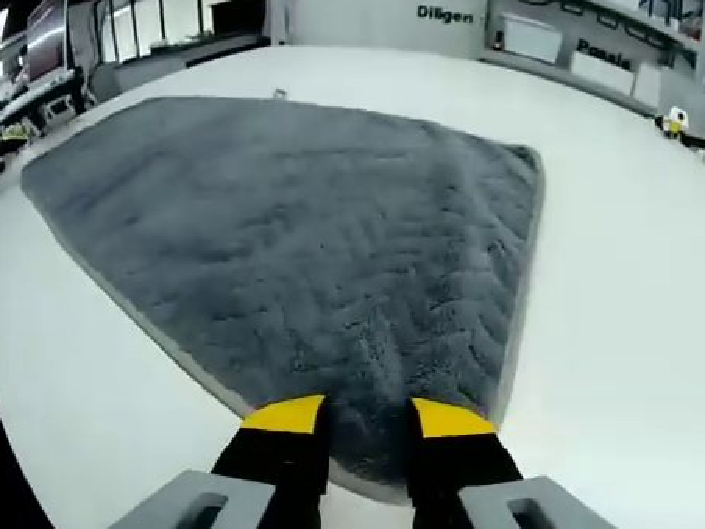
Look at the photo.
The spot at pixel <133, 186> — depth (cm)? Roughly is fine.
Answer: It's 25 centimeters away.
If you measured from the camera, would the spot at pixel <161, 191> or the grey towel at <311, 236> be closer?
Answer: The grey towel at <311, 236>.
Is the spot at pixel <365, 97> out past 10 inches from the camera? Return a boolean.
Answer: true
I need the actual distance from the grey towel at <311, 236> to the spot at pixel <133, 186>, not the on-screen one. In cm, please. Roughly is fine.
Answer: Straight line: 20 centimeters.
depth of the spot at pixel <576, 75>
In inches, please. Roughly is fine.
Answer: Roughly 58 inches from the viewpoint.
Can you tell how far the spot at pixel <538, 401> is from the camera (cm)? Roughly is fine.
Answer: Roughly 12 centimeters.
